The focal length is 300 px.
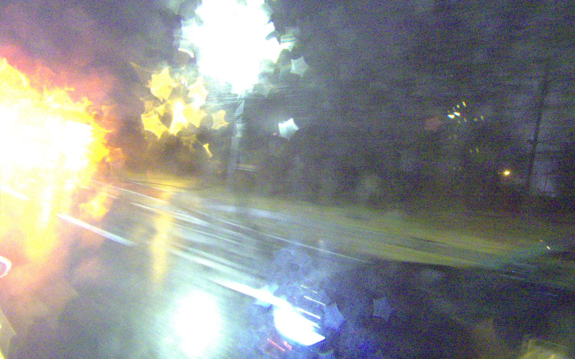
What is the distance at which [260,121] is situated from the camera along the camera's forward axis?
10433 mm

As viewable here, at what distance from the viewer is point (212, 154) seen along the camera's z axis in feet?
167

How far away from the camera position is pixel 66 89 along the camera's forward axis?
1936 centimetres

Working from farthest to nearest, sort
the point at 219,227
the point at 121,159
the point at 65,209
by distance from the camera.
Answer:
1. the point at 121,159
2. the point at 65,209
3. the point at 219,227

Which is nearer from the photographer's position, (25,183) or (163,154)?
(25,183)

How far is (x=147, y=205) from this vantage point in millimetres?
11326

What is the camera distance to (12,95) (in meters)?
43.4

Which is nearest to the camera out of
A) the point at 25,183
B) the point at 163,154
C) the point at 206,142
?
the point at 25,183

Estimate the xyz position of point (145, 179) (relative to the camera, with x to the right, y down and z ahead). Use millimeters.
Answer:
(-12461, -714, 25613)

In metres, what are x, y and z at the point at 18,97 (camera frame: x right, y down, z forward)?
(-39.97, -12.78, 43.67)

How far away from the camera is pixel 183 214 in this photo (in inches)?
413

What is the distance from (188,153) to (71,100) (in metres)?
29.1

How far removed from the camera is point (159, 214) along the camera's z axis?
31.8ft

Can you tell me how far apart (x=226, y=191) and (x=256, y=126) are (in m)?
13.0

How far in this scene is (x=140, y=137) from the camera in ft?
153

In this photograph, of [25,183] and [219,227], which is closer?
[219,227]

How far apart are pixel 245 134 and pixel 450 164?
12580mm

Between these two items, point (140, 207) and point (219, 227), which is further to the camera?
point (140, 207)

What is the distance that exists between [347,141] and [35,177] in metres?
18.1

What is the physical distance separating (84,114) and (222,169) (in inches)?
914

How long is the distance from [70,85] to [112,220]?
1690cm

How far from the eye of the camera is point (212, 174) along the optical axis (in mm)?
43666

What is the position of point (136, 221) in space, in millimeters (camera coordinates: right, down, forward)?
(-4076, 885, 7904)
